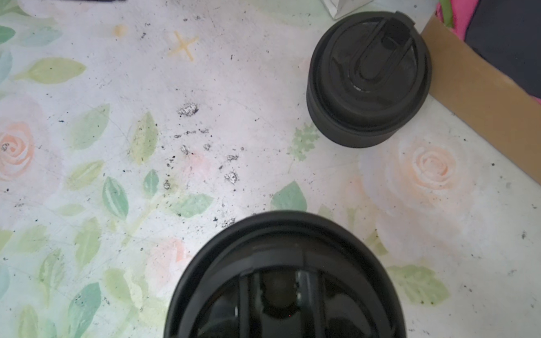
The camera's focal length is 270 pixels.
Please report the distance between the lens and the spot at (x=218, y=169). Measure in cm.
23.7 cm
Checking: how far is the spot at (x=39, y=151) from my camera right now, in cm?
25.1 cm
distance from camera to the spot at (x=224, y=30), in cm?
26.4 cm
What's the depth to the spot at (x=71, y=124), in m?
0.254 m
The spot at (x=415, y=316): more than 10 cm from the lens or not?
Yes
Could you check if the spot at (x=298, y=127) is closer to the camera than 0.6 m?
Yes
